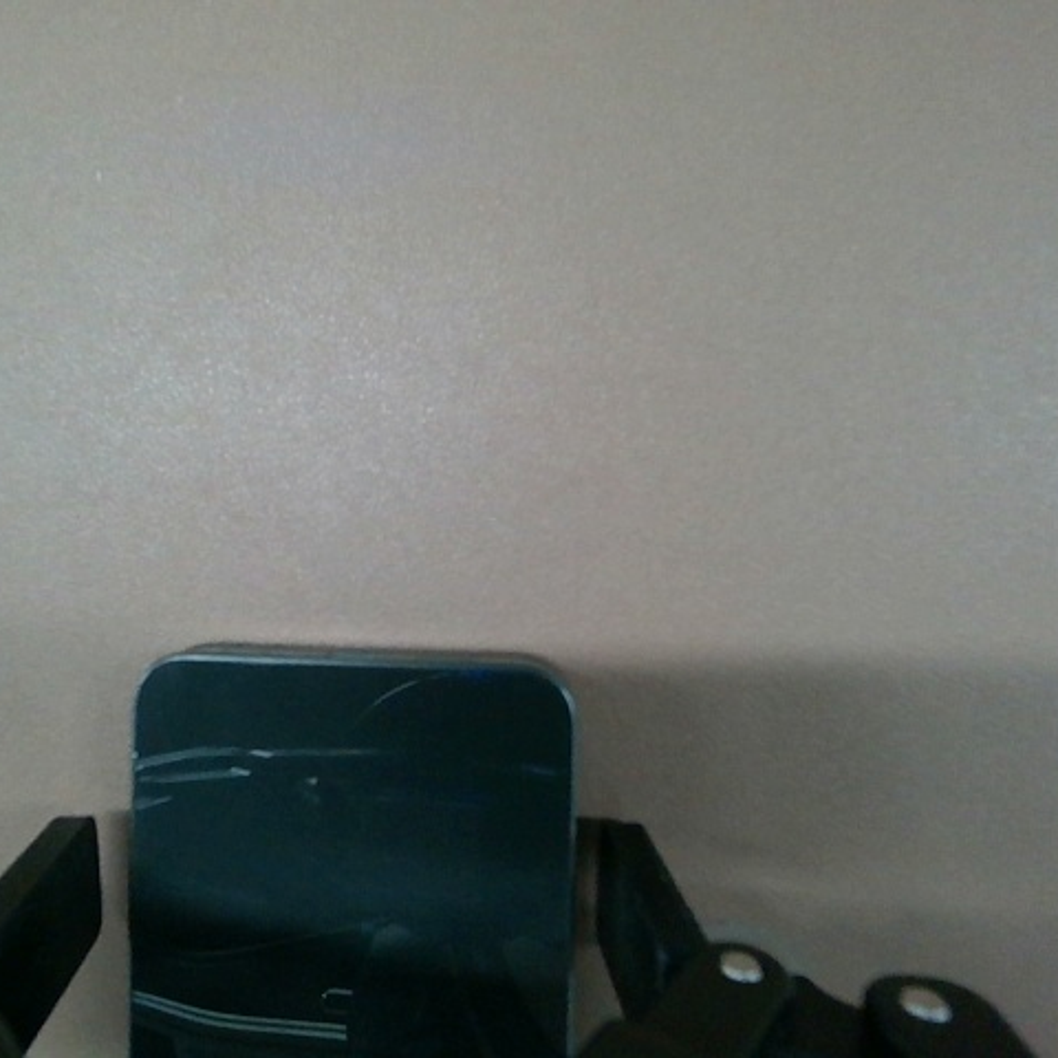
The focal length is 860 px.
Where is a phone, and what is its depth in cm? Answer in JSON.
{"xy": [351, 849], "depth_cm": 13.3}
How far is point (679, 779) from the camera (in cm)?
14.2
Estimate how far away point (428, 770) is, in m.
0.132
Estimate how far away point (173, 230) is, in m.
0.154
